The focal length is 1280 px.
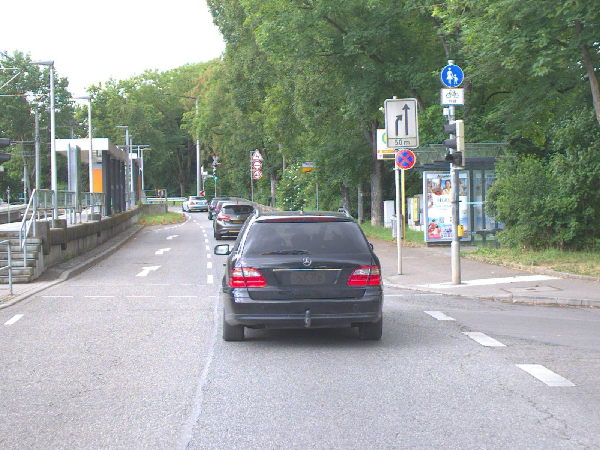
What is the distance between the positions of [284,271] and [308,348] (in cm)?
112

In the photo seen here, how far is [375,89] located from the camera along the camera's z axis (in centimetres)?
4231

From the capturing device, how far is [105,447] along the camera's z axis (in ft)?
26.4

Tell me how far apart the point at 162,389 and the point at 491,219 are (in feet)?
85.1

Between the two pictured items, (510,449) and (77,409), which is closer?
(510,449)

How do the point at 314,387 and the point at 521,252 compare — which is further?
the point at 521,252

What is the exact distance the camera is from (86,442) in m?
8.18

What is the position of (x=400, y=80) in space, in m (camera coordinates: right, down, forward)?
(3.20, -4.55, 40.86)

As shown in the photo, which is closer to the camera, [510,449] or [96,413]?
[510,449]

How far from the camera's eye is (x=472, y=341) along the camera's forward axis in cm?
1467

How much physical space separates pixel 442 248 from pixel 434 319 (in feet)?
62.0

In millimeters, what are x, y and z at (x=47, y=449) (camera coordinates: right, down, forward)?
(-1562, 1380, 7961)

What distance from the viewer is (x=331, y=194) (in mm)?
69172

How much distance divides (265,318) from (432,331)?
128 inches

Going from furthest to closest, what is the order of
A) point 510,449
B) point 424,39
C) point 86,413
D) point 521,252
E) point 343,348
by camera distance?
point 424,39 > point 521,252 > point 343,348 > point 86,413 > point 510,449

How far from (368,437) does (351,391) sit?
2027mm

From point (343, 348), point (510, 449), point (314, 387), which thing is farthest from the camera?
point (343, 348)

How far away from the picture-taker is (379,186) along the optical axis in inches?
2440

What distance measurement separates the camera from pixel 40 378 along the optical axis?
11.3 meters

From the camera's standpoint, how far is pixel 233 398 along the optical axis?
10119 mm

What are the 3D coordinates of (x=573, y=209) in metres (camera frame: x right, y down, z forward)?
(6.22, -0.34, 29.20)

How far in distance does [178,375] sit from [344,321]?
221 cm

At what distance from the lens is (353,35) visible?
41472mm
